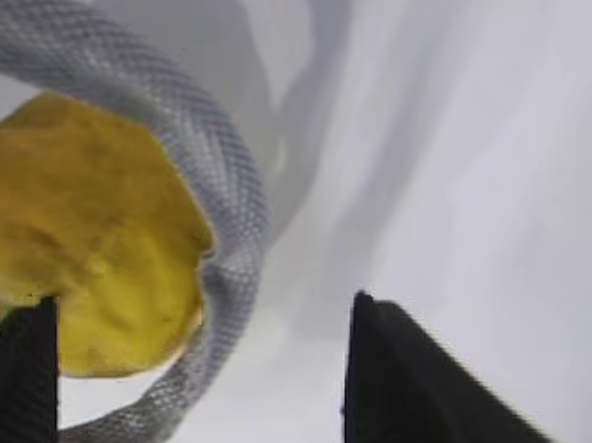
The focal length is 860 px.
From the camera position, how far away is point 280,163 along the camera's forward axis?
0.785 ft

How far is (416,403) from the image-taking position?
0.305 feet

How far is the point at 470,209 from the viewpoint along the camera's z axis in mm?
224

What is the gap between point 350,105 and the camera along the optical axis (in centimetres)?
23.2

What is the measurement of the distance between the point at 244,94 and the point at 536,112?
77 mm

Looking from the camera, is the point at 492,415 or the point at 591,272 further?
the point at 591,272

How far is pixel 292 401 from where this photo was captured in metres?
0.245

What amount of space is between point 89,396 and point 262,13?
0.419 ft

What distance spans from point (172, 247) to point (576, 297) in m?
0.100

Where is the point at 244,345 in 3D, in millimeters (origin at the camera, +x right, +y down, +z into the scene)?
(-15, 35, 248)

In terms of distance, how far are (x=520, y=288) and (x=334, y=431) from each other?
0.063 metres

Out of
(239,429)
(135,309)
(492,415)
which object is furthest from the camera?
(239,429)

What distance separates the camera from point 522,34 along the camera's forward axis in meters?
0.216

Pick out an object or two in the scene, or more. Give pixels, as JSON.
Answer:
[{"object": "pear", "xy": [69, 247]}]

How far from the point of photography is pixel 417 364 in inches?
3.96

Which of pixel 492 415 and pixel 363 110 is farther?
pixel 363 110

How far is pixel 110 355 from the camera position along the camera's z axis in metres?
0.191

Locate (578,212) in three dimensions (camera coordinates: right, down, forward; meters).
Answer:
(0.067, -0.002, 0.216)
